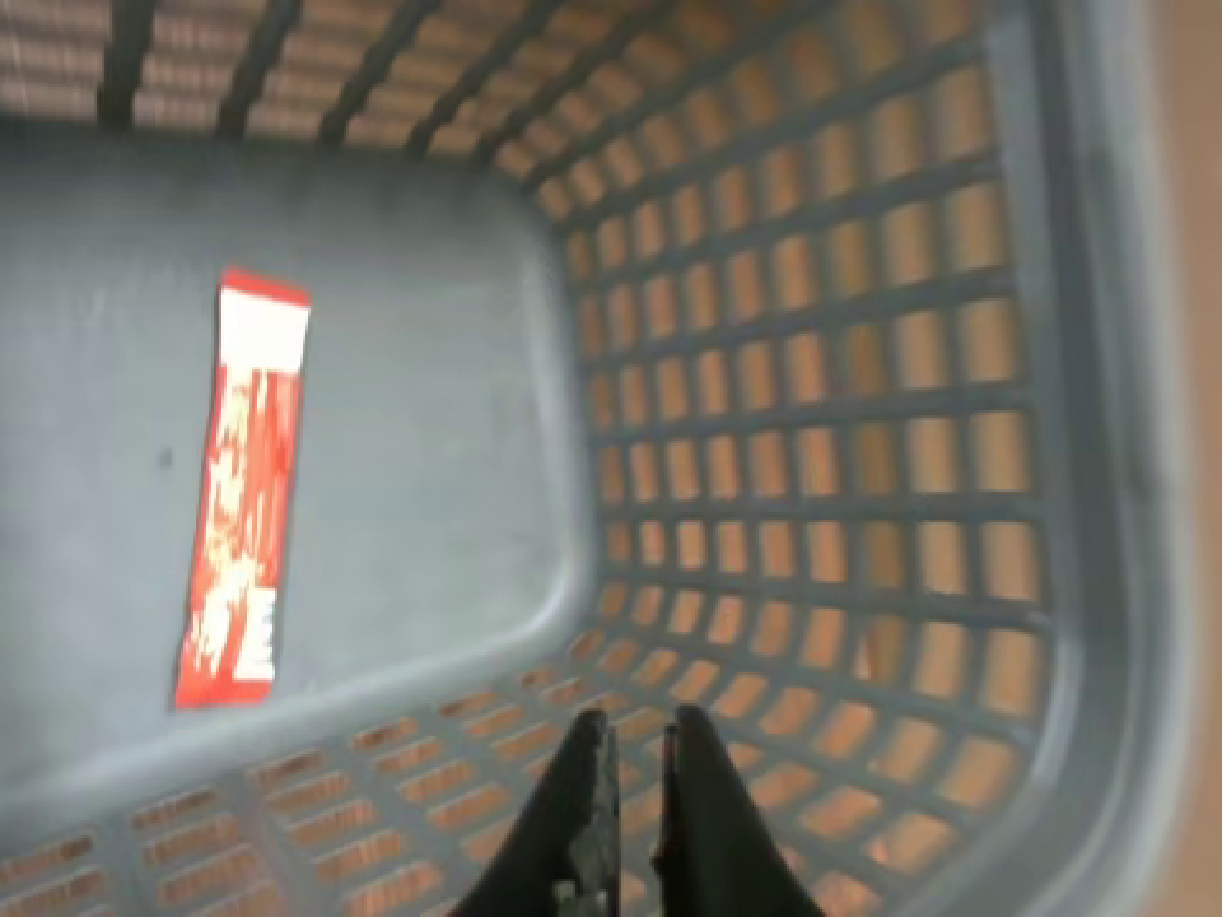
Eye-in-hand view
**Question:** Depth estimate for the red snack packet at 227,650, please.
**Answer:** 12 in

**Question:** From end to end, how long is the red snack packet at 227,650?
**Answer:** 6 in

